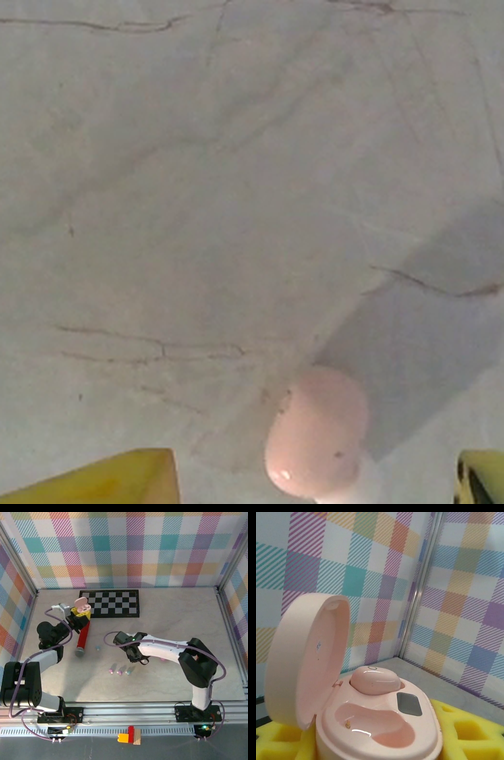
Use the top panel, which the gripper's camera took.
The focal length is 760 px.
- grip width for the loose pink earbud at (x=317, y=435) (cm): 2
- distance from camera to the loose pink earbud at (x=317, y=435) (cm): 12
